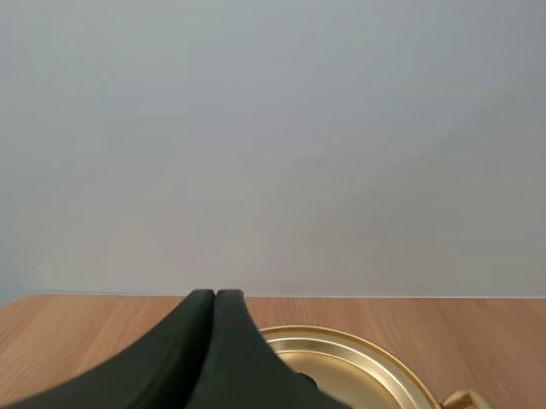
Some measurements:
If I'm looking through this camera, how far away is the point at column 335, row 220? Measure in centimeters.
43.1 centimeters

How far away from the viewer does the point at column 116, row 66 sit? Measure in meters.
0.367 meters

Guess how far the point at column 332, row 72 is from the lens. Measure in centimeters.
36.8 centimeters

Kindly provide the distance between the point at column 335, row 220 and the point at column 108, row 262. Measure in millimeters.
256 millimeters

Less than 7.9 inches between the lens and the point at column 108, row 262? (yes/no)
No

